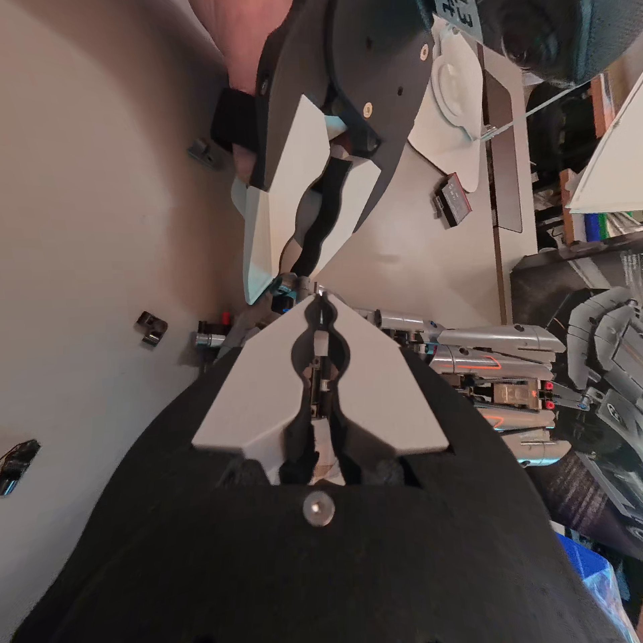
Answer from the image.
Tell me whether the spot at pixel (x=57, y=356) is closer to the camera than the spot at pixel (x=638, y=102). Return a boolean.
Answer: true
Tell me whether the spot at pixel (x=230, y=102) is closer to the camera than the spot at pixel (x=630, y=562). Return a boolean.
Answer: true
Tell me whether the spot at pixel (x=18, y=112) is closer to the camera than the spot at pixel (x=523, y=359). Return a boolean.
Answer: true
